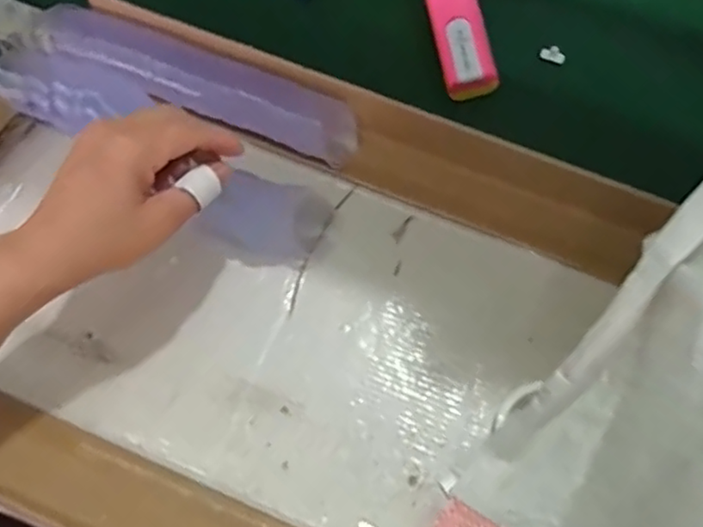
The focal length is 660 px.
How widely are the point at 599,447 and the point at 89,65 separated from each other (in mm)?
447

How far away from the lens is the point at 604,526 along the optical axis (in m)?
0.32

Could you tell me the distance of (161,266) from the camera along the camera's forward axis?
0.47 m

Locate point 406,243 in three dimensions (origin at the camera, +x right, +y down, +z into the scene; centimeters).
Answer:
(4.0, -1.5, 48.0)

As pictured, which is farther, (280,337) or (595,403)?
(280,337)

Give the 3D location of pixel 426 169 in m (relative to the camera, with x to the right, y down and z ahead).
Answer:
(0.059, -0.074, 0.517)

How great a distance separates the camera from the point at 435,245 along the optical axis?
477 mm

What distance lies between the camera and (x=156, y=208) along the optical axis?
0.36m

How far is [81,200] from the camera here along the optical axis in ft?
1.14

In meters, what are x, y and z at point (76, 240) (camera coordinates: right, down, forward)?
(-0.142, -0.012, 0.349)

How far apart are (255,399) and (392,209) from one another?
16.8cm

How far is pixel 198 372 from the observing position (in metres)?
0.45

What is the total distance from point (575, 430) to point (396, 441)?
0.380 feet

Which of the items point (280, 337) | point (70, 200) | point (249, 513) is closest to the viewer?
point (70, 200)

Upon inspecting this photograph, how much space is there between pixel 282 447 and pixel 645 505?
214mm

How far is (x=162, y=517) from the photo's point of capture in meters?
0.41

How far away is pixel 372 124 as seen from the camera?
508 millimetres

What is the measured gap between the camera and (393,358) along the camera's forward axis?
44.2 cm

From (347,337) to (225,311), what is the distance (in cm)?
8.7

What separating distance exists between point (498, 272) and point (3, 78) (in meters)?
0.39

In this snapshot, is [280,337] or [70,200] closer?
[70,200]

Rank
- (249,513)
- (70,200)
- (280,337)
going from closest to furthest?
(70,200)
(249,513)
(280,337)
